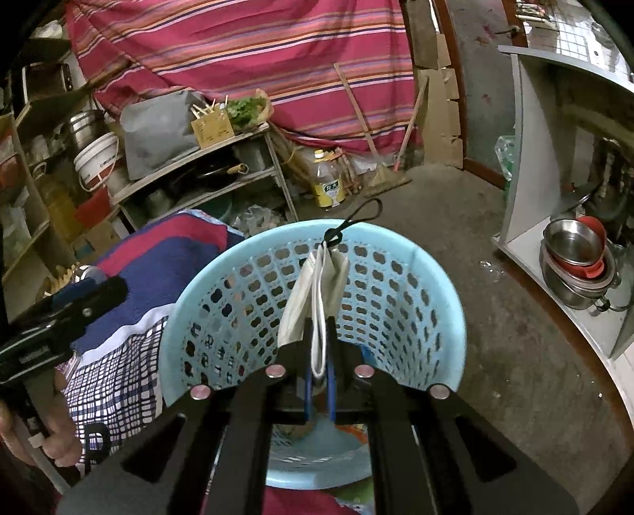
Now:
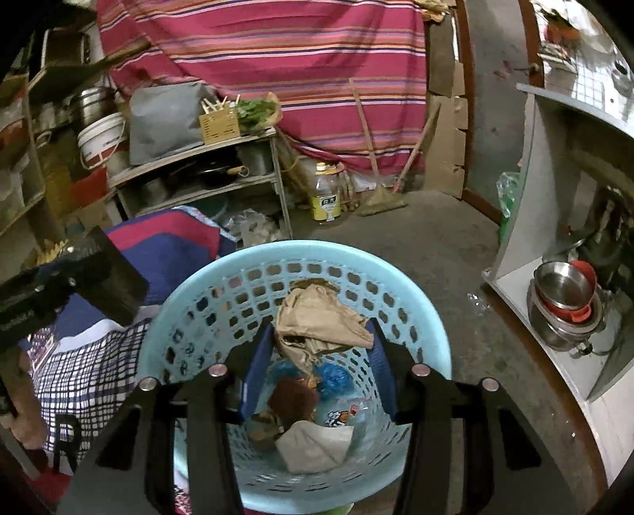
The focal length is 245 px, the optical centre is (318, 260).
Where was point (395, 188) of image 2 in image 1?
[396, 166]
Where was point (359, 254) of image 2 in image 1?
[363, 227]
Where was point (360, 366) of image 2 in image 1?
[379, 340]
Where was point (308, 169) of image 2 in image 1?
[307, 158]
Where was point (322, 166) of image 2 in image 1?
[320, 154]
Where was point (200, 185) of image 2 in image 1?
[202, 189]
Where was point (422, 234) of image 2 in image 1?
[428, 208]
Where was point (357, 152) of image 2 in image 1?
[353, 135]
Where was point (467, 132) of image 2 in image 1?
[459, 102]
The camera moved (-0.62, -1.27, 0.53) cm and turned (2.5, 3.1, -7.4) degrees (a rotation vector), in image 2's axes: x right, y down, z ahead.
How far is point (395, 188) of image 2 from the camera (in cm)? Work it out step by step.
Same point in image 1: (396, 166)
Lens distortion: too large to triangulate
Depth ≈ 144.2 cm
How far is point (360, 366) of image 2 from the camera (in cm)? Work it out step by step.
Same point in image 1: (379, 340)
Lens distortion: too large to triangulate
Depth ≈ 31.0 cm
